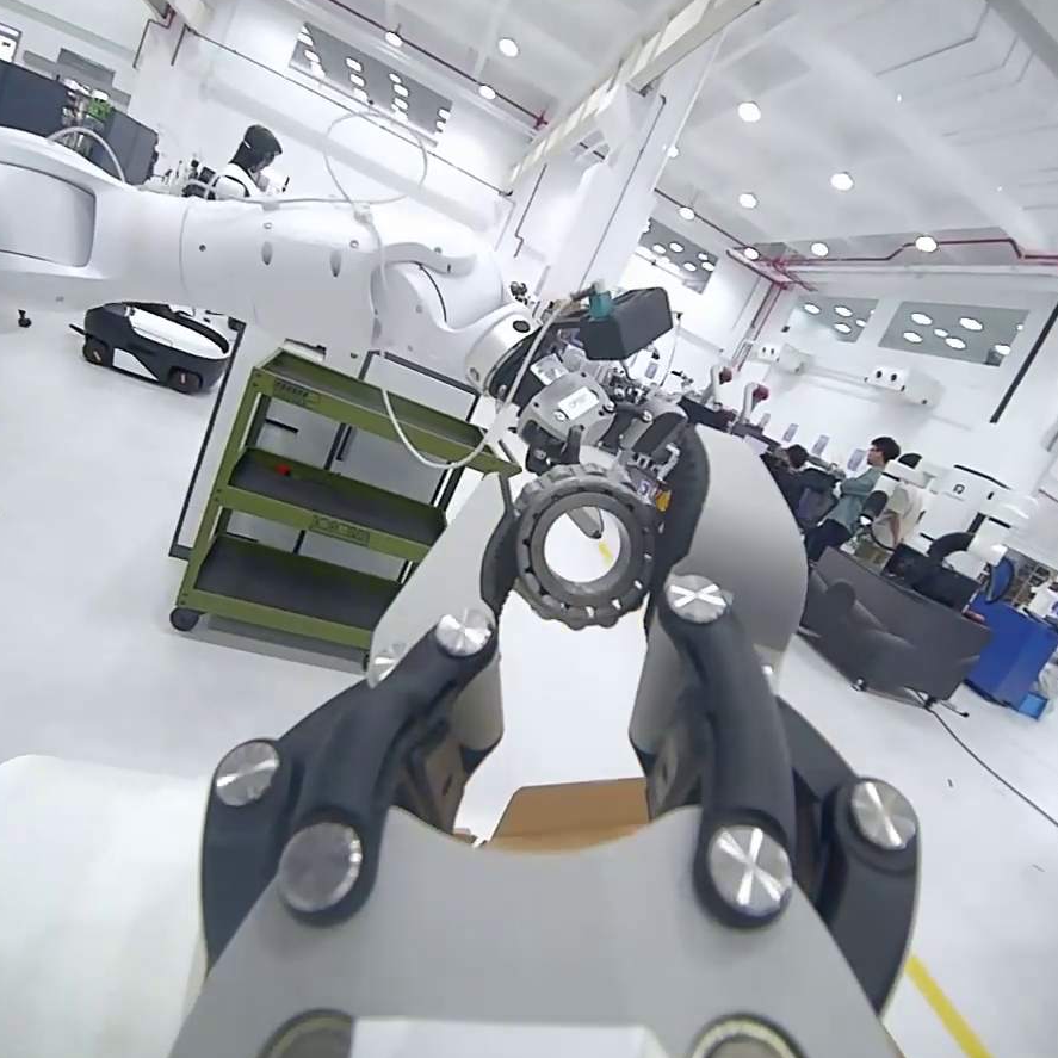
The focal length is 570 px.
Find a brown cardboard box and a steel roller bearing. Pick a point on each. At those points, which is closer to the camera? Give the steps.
Brown cardboard box: at (545, 816), depth ≈ 54.1 cm
Steel roller bearing: at (598, 602), depth ≈ 11.9 cm
Compare the depths: 11.9 < 54.1
Closer to the camera: steel roller bearing
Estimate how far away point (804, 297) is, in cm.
671.9
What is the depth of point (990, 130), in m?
3.457
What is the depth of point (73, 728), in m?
1.124
